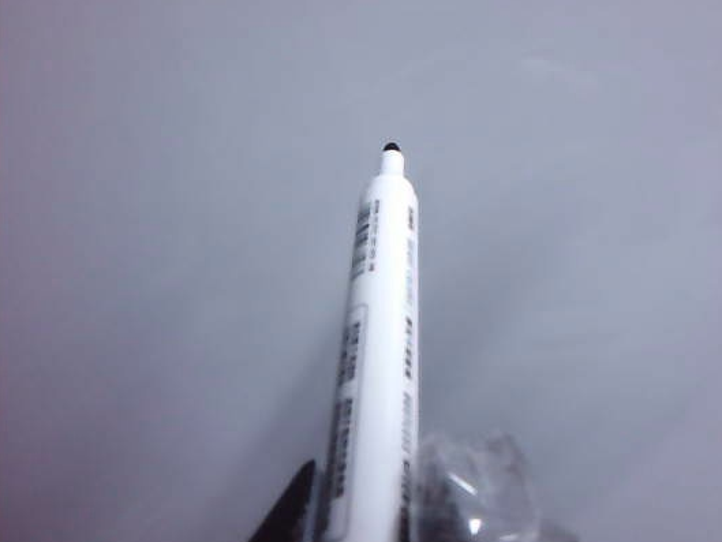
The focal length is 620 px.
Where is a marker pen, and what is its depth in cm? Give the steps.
Location: (374, 358)
Edges: (341, 350), (418, 361)
Size in the image = sqrt((418 - 341)^2 + (361 - 350)^2) = 78 px
True size ≈ 1.3 cm
Distance = focal length * true size / size in the image = 620 * 1.3 / 78 = 10.3 cm
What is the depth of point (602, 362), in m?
0.264
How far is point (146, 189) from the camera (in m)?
0.304
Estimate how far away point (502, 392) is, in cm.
28.6
